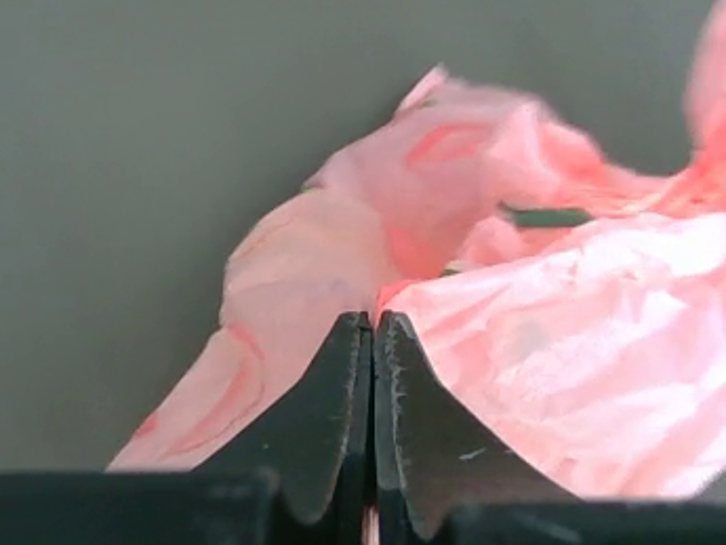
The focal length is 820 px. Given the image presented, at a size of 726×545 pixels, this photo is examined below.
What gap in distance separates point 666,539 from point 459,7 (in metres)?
0.447

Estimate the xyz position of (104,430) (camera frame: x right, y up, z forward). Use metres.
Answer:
(-0.106, -0.064, 0.339)

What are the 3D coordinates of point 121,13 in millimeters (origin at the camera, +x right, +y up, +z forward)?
(-115, 123, 385)

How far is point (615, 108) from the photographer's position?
1.533 feet

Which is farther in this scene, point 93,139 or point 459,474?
point 93,139

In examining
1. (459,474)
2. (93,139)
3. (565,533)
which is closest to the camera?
(565,533)

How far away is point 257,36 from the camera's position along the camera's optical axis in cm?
40.5

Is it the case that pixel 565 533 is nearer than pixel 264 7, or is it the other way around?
pixel 565 533

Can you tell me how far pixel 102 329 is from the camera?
1.142ft

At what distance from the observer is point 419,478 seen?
78mm

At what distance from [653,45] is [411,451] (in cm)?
46.5

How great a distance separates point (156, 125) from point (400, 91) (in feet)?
0.416

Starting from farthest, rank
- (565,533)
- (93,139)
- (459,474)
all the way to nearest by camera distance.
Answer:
1. (93,139)
2. (459,474)
3. (565,533)

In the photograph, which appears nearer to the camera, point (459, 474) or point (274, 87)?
point (459, 474)

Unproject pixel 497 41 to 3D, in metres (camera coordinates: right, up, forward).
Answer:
(0.075, 0.129, 0.452)

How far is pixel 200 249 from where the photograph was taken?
37.0 centimetres

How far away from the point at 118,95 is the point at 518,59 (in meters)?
0.218

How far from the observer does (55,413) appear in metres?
0.334

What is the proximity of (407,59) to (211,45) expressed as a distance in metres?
0.103

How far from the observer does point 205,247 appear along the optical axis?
37.1cm

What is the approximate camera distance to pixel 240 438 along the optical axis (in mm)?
91

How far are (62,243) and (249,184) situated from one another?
8.7cm

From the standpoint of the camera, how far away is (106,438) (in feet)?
1.110
